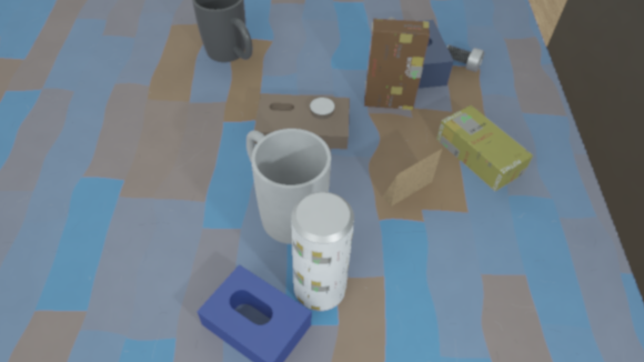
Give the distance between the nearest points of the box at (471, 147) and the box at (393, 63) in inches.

2.3

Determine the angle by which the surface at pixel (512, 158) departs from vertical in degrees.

89

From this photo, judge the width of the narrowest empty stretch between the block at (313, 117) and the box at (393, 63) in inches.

0.9

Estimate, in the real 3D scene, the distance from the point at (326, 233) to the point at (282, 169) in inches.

6.9

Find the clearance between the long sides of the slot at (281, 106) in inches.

0.6

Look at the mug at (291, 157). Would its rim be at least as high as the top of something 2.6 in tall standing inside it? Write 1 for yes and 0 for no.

1

